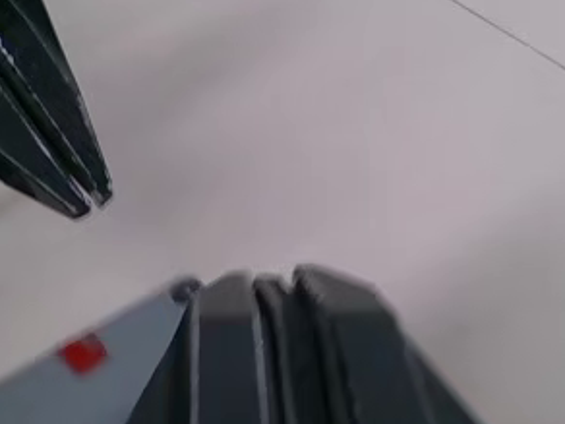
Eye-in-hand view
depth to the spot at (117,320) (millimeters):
137
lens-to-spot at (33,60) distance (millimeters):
126
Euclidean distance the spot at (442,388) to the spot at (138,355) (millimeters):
74
